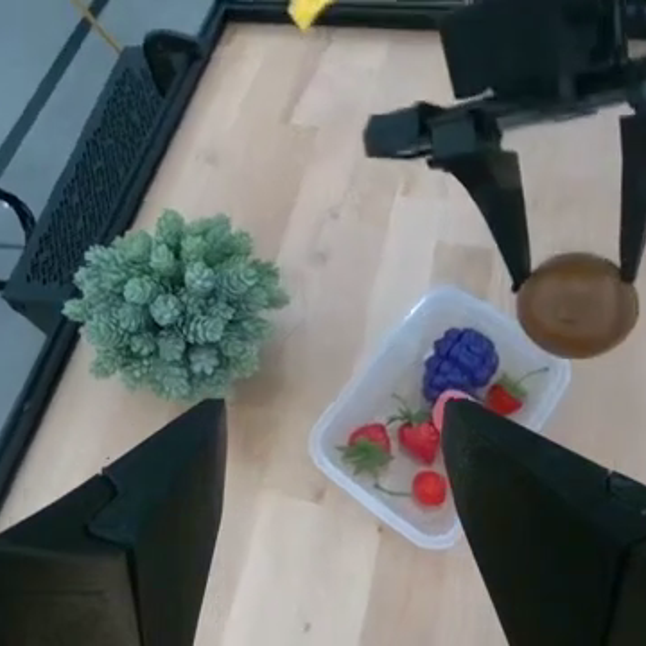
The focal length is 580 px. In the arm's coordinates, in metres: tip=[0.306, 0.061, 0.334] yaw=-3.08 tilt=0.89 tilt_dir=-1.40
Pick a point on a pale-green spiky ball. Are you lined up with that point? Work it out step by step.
Pale-green spiky ball: pixel (180, 293)
Spot straight below the gripper: (370, 602)
Offset right in the picture ≈ -0.114 m
Offset up in the picture ≈ 0.185 m
Picture right, in the arm's axes = (cos(yaw), sin(yaw)) = (cos(-3.08), sin(-3.08)) = (-0.998, -0.062)
Picture up, in the arm's axes = (-sin(yaw), cos(yaw)) = (0.062, -0.998)
Move = offset right × picture right + offset up × picture up = -0.114 × (-0.998, -0.062) + 0.185 × (0.062, -0.998) = (0.125, -0.178) m
New position = tip + move = (0.306, 0.061) + (0.125, -0.178) = (0.431, -0.117) m
Distance to move = √(0.125² + (-0.178)²) = 0.218 m
Lined up (within 0.02 m)? 0.218 ≥ 0.02, so no
